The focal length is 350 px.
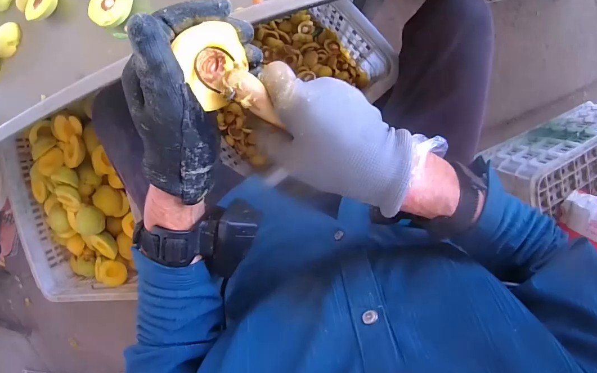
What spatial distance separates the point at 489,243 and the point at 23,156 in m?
0.897

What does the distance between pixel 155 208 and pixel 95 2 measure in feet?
1.068

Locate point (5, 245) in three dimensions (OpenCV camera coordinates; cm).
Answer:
(-93.1, 22.5, 80.8)

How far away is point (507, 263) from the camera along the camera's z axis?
0.259 metres

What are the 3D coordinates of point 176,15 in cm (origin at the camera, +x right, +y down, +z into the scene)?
(-8.2, -11.4, 20.2)

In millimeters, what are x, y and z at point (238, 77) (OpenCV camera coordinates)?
(-40, -72, 220)

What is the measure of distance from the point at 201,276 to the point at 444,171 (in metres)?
0.221

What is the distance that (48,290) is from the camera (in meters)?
0.627

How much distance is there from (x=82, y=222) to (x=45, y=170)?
13.3 cm

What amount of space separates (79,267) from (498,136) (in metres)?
1.153

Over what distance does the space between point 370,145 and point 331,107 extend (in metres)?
0.036

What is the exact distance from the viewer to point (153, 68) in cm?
18.4

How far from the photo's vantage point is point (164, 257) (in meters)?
0.256

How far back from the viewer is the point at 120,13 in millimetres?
360

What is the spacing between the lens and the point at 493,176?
0.847ft

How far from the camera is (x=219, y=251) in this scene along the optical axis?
285 mm

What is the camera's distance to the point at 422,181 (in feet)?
0.767

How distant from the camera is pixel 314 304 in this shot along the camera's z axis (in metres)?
0.277
